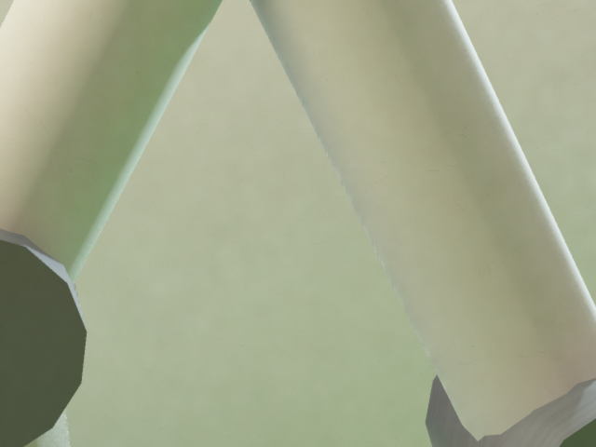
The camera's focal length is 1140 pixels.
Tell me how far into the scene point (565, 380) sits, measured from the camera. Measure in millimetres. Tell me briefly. 363 mm.
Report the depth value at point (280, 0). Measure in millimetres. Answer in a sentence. The depth is 348 mm.
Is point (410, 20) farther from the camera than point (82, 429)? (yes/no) no
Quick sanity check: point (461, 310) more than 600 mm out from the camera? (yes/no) no
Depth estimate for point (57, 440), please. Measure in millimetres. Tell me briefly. Somewhere near 384 mm.
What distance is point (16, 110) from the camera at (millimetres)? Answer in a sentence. Its depth is about 342 mm.
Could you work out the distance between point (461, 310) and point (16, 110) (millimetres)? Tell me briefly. roughly 151 mm
